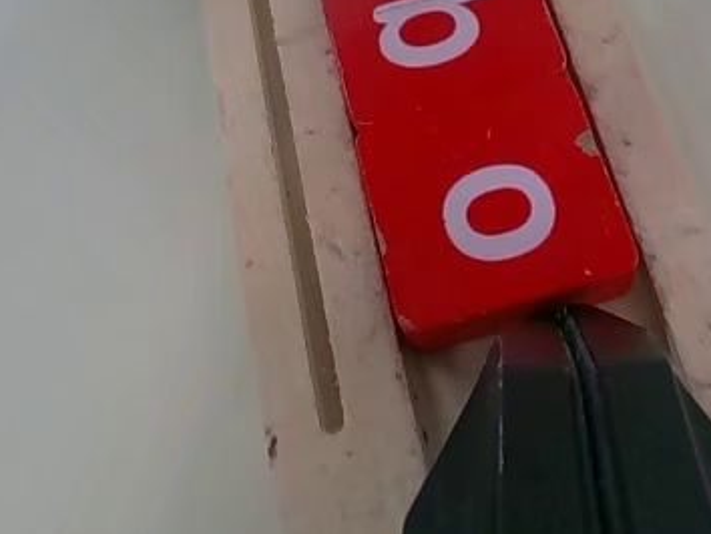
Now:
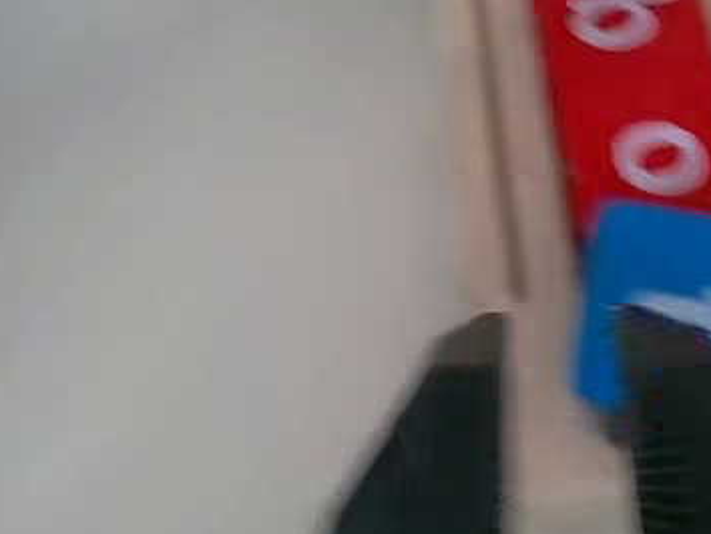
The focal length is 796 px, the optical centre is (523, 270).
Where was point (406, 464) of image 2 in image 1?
on the gripper
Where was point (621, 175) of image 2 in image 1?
moved
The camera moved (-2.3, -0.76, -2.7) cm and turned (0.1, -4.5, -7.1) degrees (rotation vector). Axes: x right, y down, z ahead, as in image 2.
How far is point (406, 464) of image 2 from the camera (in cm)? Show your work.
Match in image 1: it moves with the camera, so can't triangulate
Depth by eye ≈ 6.9 cm
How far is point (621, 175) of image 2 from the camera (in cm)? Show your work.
Match in image 1: it moved, so can't triangulate
Depth by eye ≈ 12.5 cm
